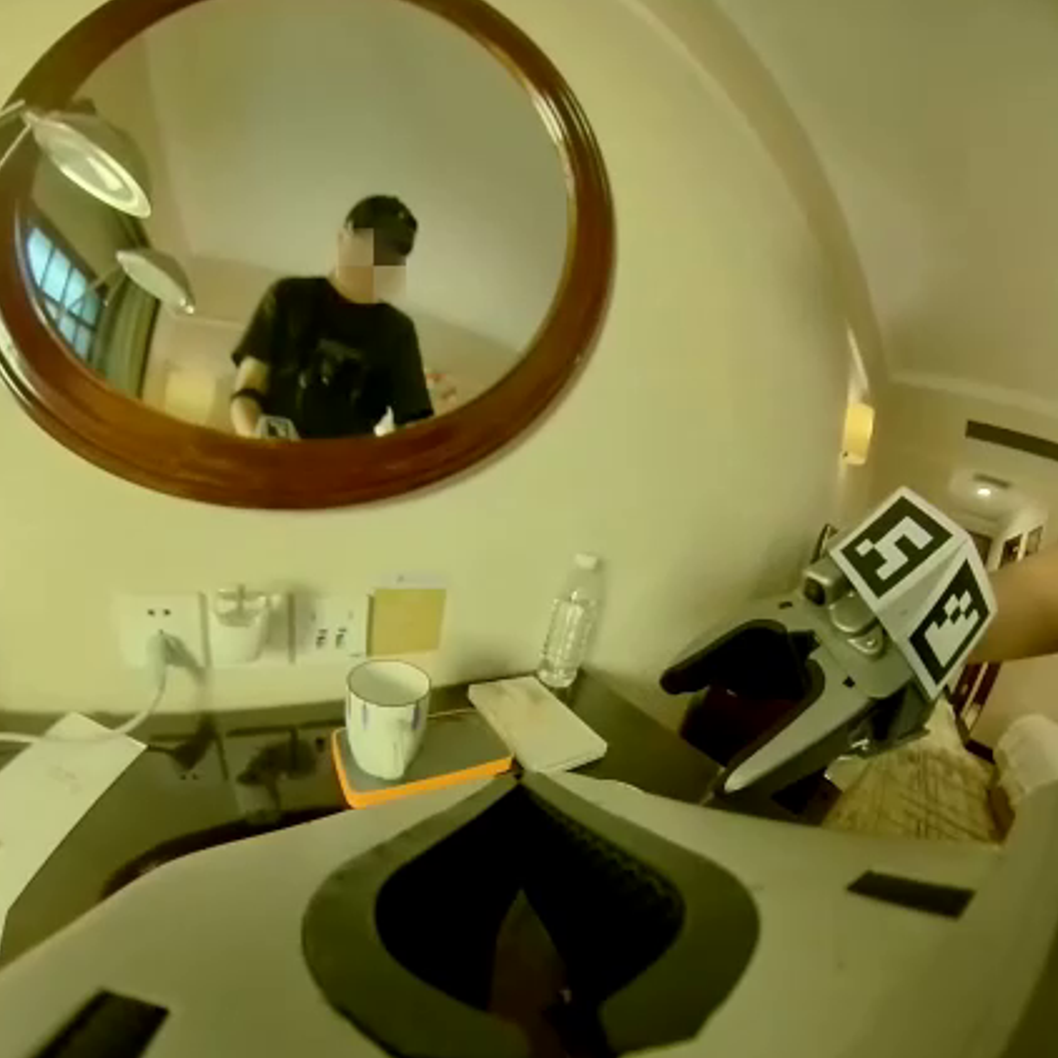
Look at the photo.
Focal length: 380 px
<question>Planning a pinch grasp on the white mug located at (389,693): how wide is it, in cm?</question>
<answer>6.8 cm</answer>
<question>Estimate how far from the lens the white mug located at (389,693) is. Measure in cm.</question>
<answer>36.2 cm</answer>
